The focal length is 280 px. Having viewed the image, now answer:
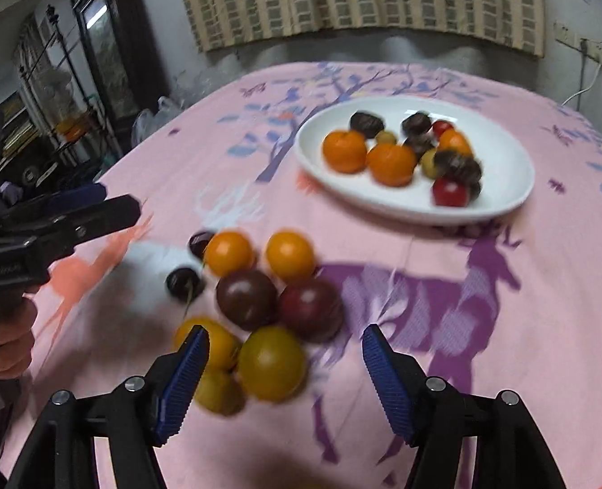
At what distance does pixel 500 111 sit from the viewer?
343 mm

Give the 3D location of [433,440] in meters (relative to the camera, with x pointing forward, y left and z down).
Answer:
(0.050, -0.034, 0.048)

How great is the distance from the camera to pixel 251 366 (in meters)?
0.130

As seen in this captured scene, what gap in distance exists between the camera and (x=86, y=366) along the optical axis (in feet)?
0.544

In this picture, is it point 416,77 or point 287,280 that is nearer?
point 287,280

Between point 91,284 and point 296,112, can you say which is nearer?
point 91,284

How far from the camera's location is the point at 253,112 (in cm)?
43.7

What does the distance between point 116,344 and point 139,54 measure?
1616 mm

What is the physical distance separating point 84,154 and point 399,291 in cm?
336.2

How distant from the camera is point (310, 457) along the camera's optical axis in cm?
11.5

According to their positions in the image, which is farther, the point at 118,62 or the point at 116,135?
the point at 116,135

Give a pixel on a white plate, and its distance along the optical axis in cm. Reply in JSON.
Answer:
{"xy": [505, 167], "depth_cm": 22.6}

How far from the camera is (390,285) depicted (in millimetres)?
178

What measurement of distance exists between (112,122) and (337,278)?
6.706ft

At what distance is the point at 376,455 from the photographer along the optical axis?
0.360 ft

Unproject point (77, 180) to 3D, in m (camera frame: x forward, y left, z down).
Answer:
(2.131, 2.299, -0.704)

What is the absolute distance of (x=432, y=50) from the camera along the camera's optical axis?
2.408 ft

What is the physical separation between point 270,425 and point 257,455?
0.065 ft
